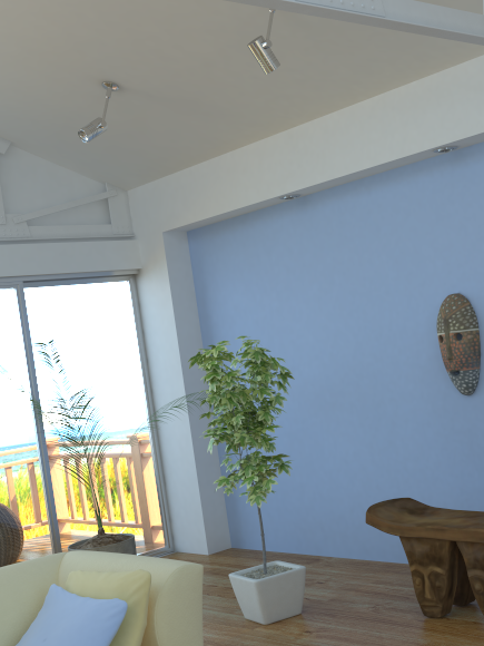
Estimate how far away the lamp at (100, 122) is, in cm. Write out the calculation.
Endpoints: (115, 83), (85, 143)
Real span: about 36.7 cm
Apparent span = sqrt((115 - 85)^2 + (143 - 83)^2) = 67 px
Focal length: about 990 px
Depth = focal length * real span / apparent span = 990 * 36.7 / 67 = 542.3 cm
